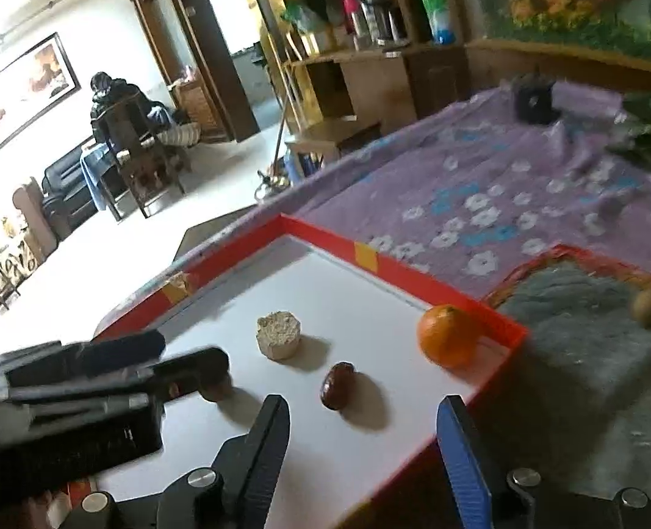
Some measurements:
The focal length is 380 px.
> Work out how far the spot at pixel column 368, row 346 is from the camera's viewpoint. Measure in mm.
226 mm
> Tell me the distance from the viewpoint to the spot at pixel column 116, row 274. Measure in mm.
2272 mm
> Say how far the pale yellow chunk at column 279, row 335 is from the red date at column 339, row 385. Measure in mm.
58 mm
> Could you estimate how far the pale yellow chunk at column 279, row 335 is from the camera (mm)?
233 mm
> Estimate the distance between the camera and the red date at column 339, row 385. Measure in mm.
192 mm
